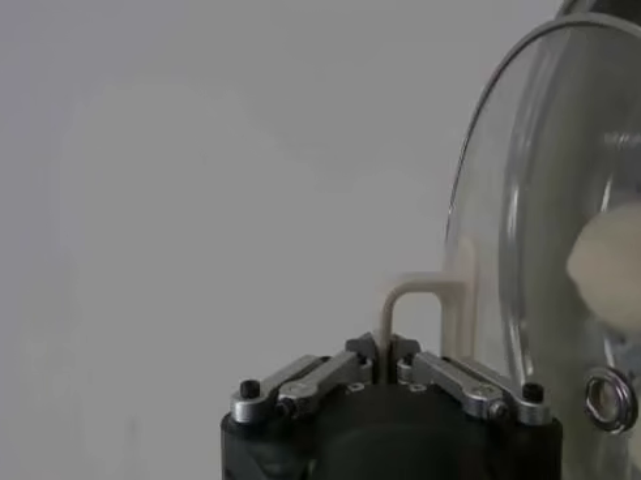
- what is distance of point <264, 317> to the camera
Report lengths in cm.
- 51.5 cm.
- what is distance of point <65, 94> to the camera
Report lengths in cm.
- 50.8 cm.
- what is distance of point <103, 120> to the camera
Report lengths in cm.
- 50.9 cm.
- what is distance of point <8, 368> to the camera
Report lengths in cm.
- 53.9 cm.
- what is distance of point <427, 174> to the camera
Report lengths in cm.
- 48.7 cm.
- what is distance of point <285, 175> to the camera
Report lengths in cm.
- 49.7 cm.
